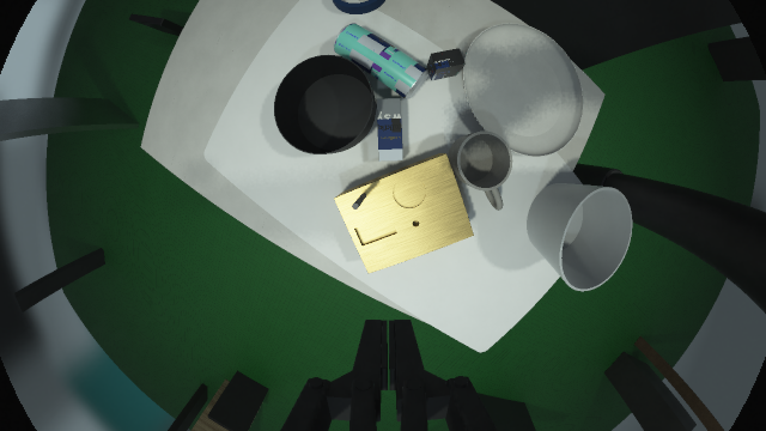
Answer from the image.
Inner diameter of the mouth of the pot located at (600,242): 14.4 cm
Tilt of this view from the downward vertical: 15°
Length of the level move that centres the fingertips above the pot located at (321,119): 17.1 cm
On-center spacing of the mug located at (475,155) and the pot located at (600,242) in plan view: 19.4 cm
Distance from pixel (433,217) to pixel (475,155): 11.9 cm
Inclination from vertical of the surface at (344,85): 90°
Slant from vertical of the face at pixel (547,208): 6°
